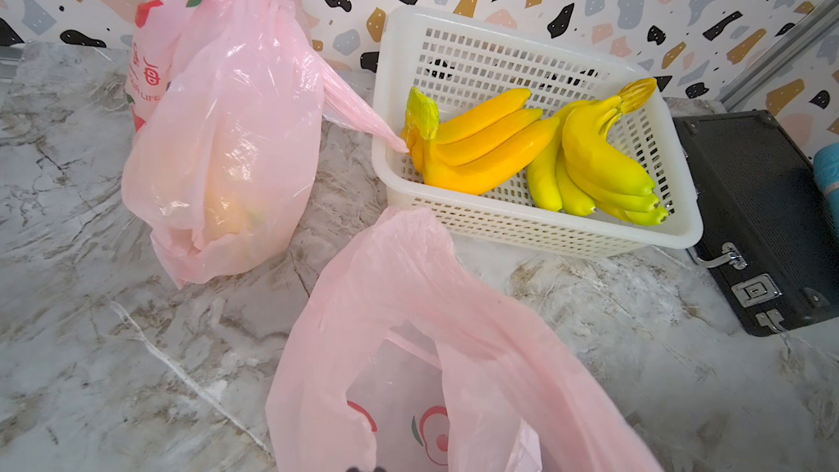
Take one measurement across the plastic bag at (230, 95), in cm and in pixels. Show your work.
Real size ~ 16.3 cm
Edges: (125, 164), (310, 43)
Size in pixels = sqrt((310 - 125)**2 + (164 - 43)**2) = 221 px
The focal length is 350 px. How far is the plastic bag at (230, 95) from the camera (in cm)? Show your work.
Distance from the camera = focal length * real size / size in pixels = 350 * 16.3 / 221 = 25.8 cm
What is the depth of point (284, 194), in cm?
29.4
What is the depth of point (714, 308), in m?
0.46
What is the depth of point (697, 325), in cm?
44.0
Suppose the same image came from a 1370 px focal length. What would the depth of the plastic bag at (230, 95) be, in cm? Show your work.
Distance from the camera = focal length * real size / size in pixels = 1370 * 16.3 / 221 = 101.0 cm
